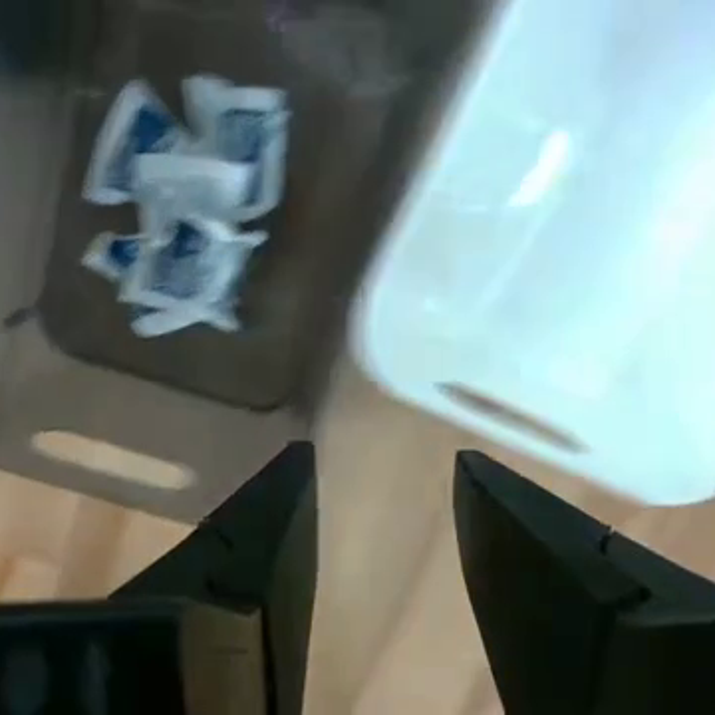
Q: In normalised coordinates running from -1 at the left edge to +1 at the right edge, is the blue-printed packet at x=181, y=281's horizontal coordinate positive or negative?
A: negative
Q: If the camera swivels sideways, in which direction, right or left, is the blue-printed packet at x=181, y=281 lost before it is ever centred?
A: right
